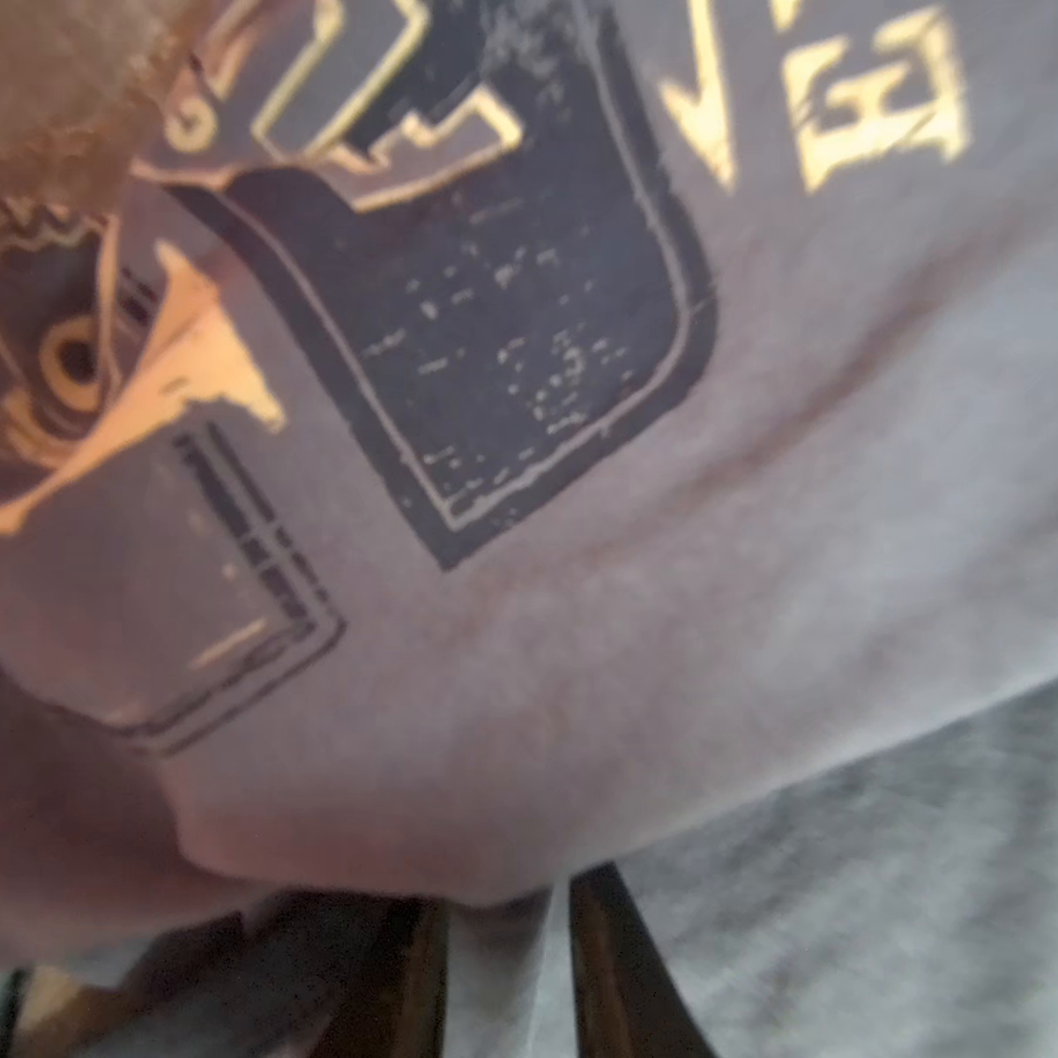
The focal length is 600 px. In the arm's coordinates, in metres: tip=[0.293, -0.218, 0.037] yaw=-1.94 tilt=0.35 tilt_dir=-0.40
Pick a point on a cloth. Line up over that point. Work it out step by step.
Cloth: at (637, 416)
Going straight down, the gripper lands at: (506, 868)
Gap right in the image ≈ 0.020 m
Gap up in the image ≈ 0.066 m
Image right, in the arm's axes = (cos(yaw), sin(yaw)) = (cos(-1.94), sin(-1.94)) = (-0.361, -0.933)
Image up, in the arm's axes = (-sin(yaw), cos(yaw)) = (0.933, -0.361)
Move = gap right · image right + gap up · image up = 0.020 · (-0.361, -0.933) + 0.066 · (0.933, -0.361) = (0.054, -0.042) m
New position = tip + move = (0.293, -0.218) + (0.054, -0.042) = (0.347, -0.260) m
Distance to move = √(0.054² + (-0.042)²) = 0.068 m
Lined up before the move (within 0.02 m)? 0.068 ≥ 0.02, so no
